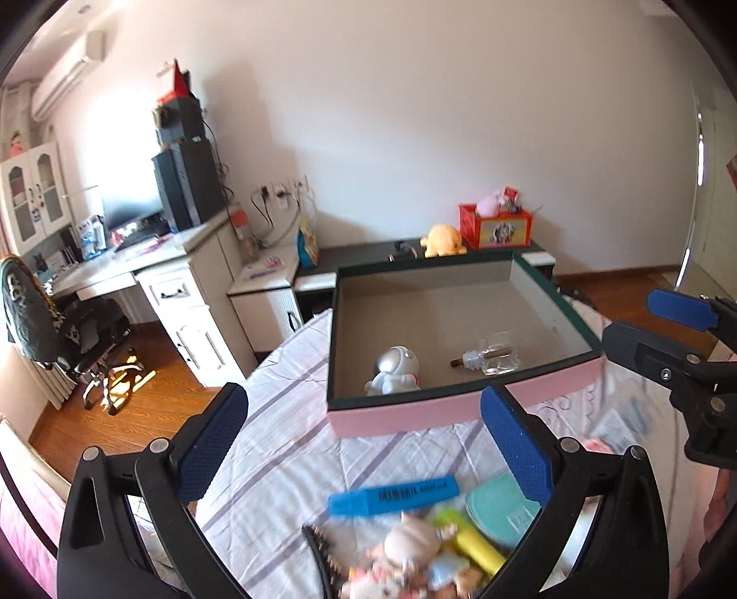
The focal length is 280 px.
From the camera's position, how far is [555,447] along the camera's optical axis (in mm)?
61

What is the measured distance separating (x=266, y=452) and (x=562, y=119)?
1832mm

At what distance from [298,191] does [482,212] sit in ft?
2.879

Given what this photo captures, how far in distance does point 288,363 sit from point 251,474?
0.485ft

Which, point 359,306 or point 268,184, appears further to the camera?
point 268,184

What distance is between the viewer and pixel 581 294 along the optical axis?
144.6cm

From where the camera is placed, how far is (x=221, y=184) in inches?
47.60

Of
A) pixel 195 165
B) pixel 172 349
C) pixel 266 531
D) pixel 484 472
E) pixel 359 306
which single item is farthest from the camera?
pixel 172 349

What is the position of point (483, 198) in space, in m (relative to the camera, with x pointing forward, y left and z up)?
(1.197, -0.579, 0.499)

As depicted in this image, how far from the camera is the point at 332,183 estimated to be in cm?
125.7

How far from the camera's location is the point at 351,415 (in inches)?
8.65

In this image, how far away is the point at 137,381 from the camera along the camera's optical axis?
1.302m

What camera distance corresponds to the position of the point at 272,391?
0.975ft

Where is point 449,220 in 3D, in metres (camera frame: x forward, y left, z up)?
(1.366, -0.447, 0.422)

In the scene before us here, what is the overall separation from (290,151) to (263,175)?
0.180 m

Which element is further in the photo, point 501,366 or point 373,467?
point 501,366

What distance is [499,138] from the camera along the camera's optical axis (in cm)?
112.1

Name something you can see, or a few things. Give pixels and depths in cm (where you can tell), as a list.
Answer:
- blue highlighter (396, 493): 18.1 cm
- striped sheet (286, 415): 26.9 cm
- yellow marker (475, 544)
- clear glass bottle (495, 360)
- shallow box (461, 410): 22.5 cm
- red crate (498, 226): 115.9 cm
